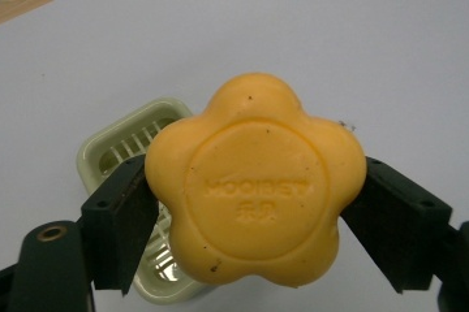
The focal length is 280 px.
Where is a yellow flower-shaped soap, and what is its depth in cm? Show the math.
Location: (255, 167)
Edge pixels: (168, 127), (335, 253)
Apparent span = √((335 − 168)² + (253 − 127)²) = 209 px
True span ≈ 5.5 cm
Depth = focal length × true span / apparent span = 280 × 5.5 / 209 = 7.4 cm
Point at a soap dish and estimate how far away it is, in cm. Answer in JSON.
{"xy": [121, 141], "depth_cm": 20.2}
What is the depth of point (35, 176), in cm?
21.9
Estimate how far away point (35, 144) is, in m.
0.230
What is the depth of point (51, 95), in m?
0.248
